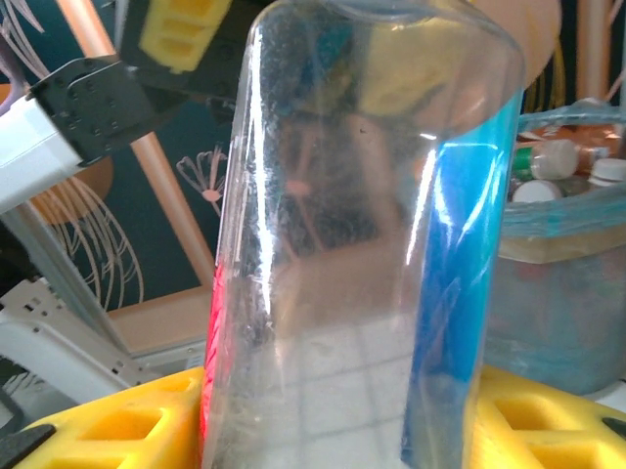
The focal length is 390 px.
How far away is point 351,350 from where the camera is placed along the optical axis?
0.231 ft

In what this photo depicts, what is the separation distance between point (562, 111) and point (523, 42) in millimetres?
168

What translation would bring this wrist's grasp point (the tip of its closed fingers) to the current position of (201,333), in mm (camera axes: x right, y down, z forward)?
(-231, 161, 698)

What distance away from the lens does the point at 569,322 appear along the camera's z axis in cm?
38.2

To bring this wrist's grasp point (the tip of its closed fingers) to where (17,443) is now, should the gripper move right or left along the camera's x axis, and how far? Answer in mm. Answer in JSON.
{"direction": "left", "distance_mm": 48}

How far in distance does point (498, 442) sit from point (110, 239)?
0.75 metres

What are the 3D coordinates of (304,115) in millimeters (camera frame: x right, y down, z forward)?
(-1, -23, 71)

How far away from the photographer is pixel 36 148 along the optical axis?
0.855 ft

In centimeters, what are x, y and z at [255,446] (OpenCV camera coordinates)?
(-1.0, 3.6, 6.6)

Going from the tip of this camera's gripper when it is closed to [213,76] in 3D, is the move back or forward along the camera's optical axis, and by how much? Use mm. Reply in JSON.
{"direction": "forward", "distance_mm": 73}

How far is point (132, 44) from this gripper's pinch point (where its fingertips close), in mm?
119

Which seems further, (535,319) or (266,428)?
(535,319)

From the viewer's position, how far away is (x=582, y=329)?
0.39 meters

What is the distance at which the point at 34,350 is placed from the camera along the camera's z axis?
1.185 feet

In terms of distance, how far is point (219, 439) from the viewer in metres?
0.07

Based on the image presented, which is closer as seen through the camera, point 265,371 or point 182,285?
point 265,371

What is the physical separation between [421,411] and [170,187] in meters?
0.65

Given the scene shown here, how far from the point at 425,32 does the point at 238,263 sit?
5.7cm

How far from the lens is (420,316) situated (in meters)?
0.07

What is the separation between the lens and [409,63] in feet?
0.24

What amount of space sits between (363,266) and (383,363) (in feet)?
0.06

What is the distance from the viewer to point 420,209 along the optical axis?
0.242ft

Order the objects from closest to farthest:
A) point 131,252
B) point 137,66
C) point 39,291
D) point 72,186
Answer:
point 137,66, point 39,291, point 72,186, point 131,252

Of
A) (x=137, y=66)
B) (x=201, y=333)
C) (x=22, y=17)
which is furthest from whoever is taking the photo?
(x=201, y=333)

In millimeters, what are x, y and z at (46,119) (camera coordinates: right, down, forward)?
(-174, -78, 250)

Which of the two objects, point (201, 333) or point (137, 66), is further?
point (201, 333)
